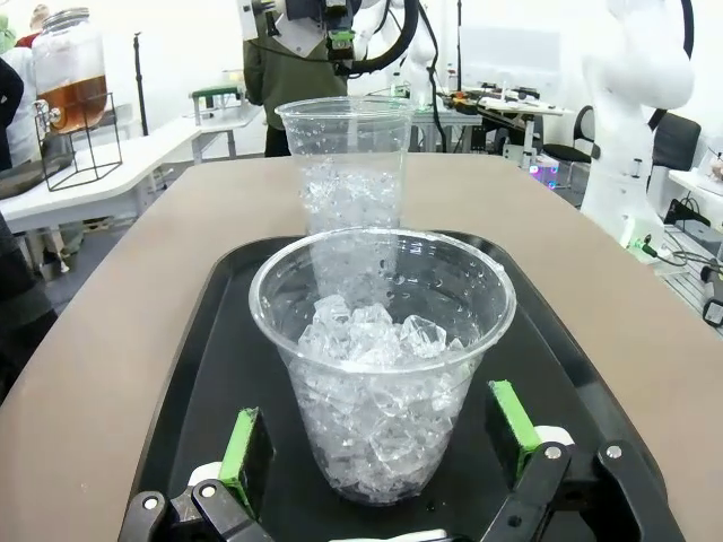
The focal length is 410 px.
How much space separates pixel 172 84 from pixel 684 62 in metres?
3.361

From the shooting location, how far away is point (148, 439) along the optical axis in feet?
0.609

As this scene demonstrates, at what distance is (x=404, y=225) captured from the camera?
443mm

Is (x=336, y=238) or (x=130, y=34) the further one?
(x=130, y=34)

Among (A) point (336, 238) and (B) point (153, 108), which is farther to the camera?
(B) point (153, 108)

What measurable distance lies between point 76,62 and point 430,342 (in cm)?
85.2

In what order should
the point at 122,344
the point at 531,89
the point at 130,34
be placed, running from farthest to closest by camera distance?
the point at 130,34, the point at 531,89, the point at 122,344

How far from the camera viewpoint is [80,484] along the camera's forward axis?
0.169 m

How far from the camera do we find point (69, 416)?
0.686 feet

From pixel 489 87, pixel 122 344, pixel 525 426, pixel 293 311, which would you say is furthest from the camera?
pixel 489 87

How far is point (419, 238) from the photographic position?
0.171 m

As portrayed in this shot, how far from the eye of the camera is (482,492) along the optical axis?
6.99 inches

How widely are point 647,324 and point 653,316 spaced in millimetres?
17

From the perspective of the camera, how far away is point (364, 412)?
12.9cm

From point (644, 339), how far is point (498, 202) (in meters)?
0.284

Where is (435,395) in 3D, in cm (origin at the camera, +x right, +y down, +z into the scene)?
(2.4, 3.9, 13.0)

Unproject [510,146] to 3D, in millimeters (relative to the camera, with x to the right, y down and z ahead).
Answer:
(919, -817, 2350)

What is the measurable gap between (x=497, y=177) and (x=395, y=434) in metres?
0.548

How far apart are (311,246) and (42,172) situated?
1011 millimetres

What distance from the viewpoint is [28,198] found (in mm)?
655

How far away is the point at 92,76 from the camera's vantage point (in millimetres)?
632

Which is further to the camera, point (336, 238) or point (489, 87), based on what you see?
point (489, 87)

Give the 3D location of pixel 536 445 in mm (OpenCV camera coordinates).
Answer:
(47, 46, 98)
